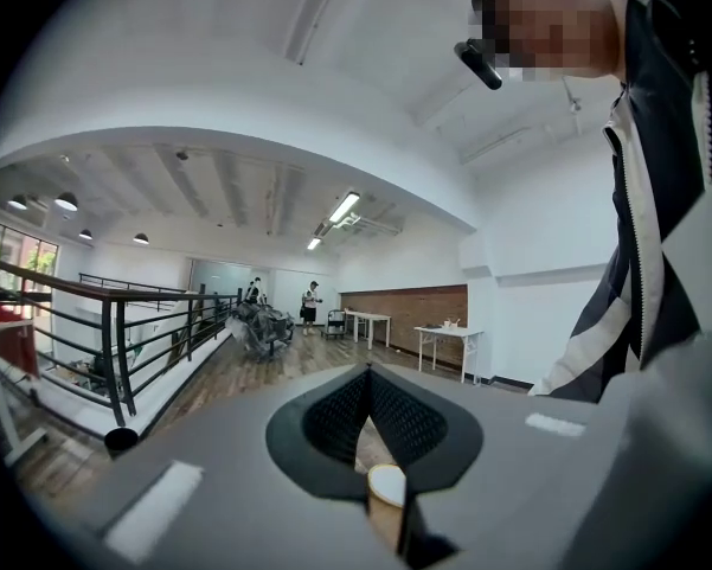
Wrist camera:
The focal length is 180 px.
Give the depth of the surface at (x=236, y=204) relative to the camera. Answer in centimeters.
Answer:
423.3 cm.
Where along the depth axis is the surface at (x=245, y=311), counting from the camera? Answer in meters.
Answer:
4.272 m.
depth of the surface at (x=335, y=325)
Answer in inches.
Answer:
188.9 in.
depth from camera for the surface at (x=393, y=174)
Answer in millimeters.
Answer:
1442 mm.
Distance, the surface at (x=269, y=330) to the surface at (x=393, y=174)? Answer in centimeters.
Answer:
360.9 cm.
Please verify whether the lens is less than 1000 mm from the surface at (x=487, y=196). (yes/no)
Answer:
No.
